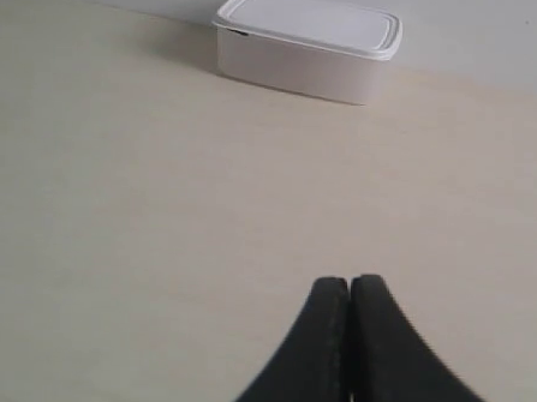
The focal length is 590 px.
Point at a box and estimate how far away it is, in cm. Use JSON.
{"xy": [309, 46], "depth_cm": 58.0}
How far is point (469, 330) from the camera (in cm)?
37.5
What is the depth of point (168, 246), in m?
0.400
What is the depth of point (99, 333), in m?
0.334
